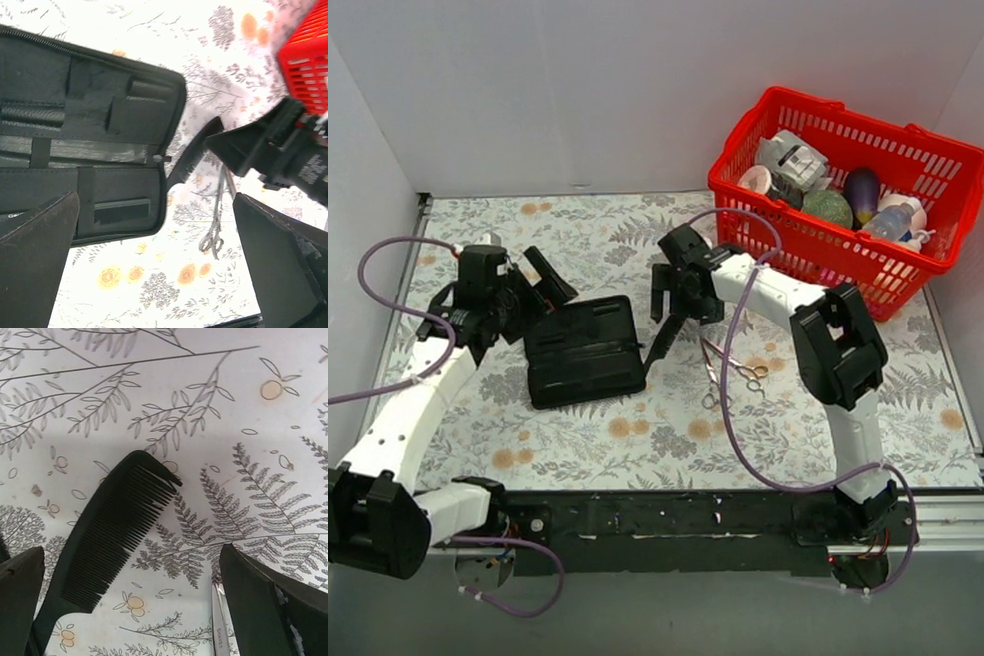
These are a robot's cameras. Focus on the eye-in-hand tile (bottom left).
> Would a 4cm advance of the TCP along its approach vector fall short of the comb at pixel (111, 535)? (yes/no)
no
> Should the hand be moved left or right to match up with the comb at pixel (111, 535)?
left
